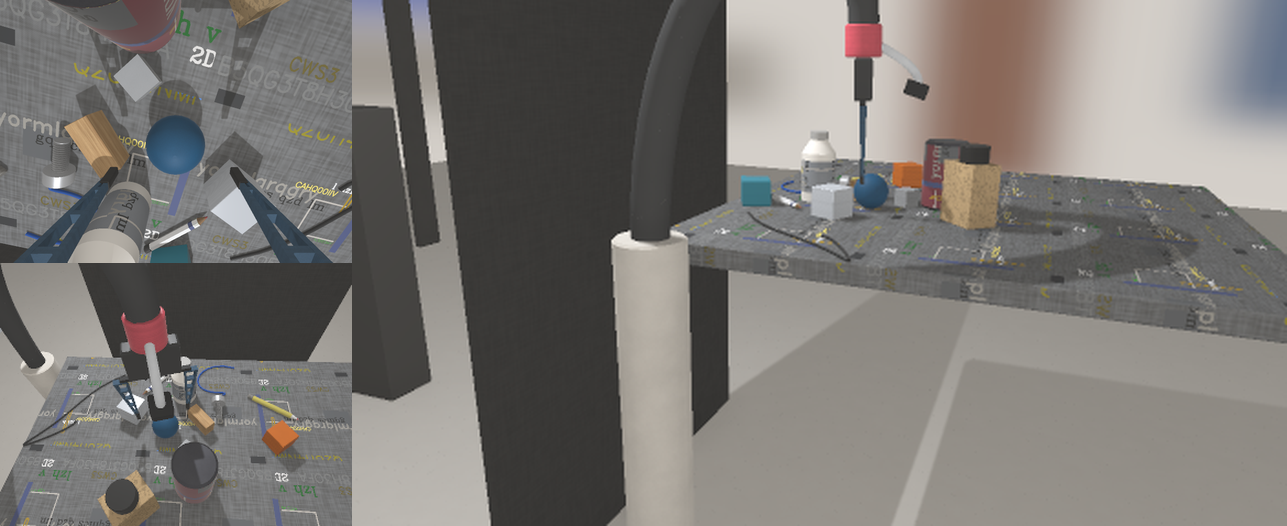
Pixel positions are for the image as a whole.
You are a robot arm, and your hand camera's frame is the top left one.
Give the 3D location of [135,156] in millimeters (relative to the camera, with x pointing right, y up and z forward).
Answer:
(-48, -29, 194)

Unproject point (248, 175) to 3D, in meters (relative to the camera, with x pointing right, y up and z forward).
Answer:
(0.088, -0.053, 0.198)

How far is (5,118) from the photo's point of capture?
0.600 feet

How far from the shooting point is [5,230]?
0.229 metres

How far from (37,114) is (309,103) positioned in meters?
0.295

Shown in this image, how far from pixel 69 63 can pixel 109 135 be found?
0.271 ft

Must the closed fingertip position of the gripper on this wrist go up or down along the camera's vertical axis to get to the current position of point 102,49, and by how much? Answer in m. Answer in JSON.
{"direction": "up", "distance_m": 0.115}

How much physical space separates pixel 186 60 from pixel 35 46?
15.0 cm

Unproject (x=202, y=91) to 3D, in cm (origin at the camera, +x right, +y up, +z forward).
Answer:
(2.8, 4.2, 17.2)

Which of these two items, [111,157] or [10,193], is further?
[10,193]

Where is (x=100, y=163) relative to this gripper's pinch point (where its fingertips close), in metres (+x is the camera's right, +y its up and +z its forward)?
(-0.073, 0.002, 0.019)

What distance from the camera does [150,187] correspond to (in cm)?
20.6

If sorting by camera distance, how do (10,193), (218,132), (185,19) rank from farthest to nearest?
1. (10,193)
2. (218,132)
3. (185,19)

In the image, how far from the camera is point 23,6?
5.97 inches

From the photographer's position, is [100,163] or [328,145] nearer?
[100,163]

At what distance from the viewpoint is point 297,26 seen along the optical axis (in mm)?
154

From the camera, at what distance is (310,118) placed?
179mm

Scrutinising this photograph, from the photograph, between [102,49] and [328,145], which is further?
[328,145]

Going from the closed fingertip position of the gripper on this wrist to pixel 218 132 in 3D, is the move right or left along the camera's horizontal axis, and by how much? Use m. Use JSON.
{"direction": "right", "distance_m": 0.049}

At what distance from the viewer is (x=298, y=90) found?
0.558ft

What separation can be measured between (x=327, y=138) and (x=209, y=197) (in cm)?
14.9

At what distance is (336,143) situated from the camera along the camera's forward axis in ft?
0.610

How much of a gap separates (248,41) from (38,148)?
0.258 meters

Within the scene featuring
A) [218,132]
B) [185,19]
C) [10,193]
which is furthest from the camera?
[10,193]

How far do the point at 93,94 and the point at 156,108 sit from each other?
6.8cm

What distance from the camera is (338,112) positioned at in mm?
176

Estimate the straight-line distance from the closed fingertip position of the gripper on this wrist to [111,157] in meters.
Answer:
0.064
